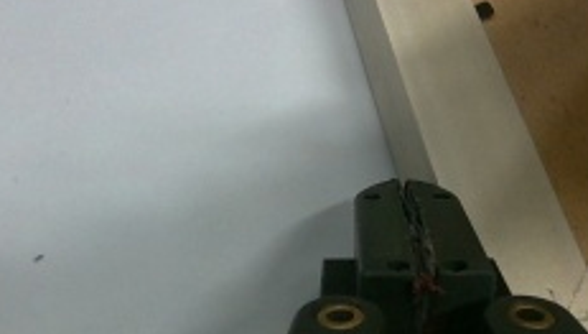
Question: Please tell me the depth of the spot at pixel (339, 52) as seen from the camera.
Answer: 14.0 centimetres

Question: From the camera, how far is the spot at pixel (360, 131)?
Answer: 12.5 centimetres

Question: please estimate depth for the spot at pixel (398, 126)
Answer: 12.4 centimetres

